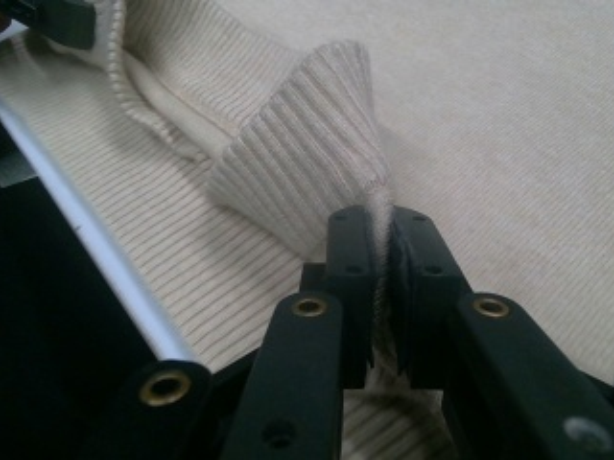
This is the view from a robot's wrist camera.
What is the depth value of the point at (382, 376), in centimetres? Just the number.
9.5
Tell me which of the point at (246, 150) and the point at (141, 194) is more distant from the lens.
point at (141, 194)
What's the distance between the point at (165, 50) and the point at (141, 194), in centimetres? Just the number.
7.7
